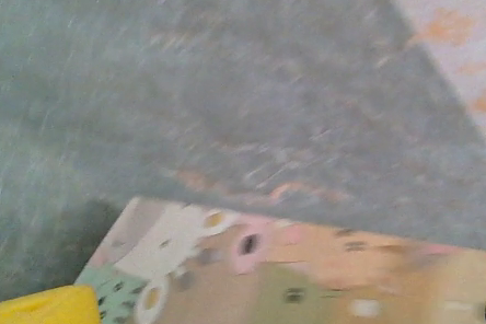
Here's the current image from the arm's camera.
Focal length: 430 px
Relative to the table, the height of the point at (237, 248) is 11.0 cm.
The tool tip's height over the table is 17.6 cm.
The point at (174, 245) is 8.0 cm above the table.
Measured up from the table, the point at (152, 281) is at 7.9 cm.
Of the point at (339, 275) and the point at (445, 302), the point at (339, 275) is lower.
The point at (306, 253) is 13.9 cm above the table.
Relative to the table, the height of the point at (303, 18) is 0.0 cm.
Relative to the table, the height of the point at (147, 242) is 6.3 cm.
